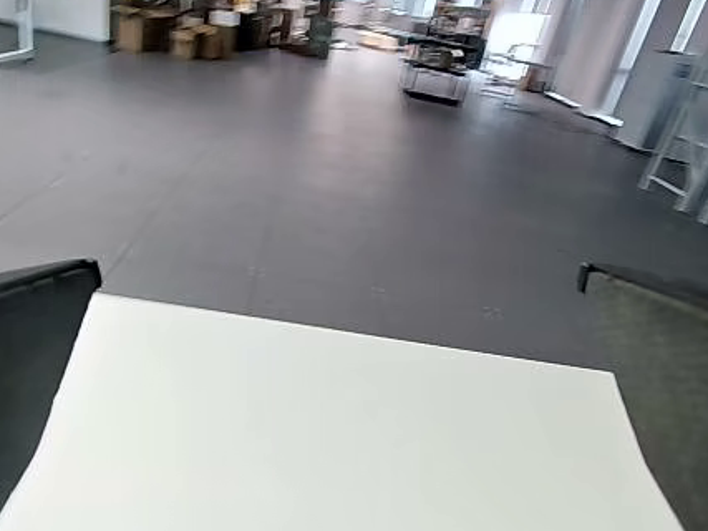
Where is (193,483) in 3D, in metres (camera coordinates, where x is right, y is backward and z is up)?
(-0.100, -0.318, -0.135)

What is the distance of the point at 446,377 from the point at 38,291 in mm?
413

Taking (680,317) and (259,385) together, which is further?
(259,385)

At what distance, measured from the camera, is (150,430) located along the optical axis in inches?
13.54

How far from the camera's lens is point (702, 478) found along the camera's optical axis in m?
0.070

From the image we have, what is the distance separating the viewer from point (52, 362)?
0.086 m

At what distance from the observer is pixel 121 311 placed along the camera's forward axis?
44.1cm

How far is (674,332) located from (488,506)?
32.0 cm

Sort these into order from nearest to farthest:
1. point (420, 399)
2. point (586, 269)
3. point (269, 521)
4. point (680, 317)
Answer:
point (680, 317), point (586, 269), point (269, 521), point (420, 399)

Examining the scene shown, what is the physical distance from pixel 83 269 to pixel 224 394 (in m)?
0.309

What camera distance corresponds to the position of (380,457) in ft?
1.204

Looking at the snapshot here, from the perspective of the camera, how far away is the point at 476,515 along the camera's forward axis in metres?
0.344

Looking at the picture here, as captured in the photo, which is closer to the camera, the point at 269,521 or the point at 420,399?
the point at 269,521

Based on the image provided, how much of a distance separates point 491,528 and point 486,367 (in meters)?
0.168

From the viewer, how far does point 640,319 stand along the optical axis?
8.2 cm

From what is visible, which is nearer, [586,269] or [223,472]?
[586,269]

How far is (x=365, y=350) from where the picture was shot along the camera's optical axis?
46.6cm

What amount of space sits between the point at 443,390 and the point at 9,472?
15.54 inches

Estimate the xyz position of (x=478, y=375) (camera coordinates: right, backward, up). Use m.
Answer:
(0.114, -0.471, -0.101)

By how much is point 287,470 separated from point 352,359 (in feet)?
0.421

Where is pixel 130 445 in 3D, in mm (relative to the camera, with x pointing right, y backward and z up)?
(-145, -330, -116)

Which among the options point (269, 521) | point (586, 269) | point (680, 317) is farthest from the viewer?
point (269, 521)

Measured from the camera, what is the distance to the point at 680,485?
0.242 feet
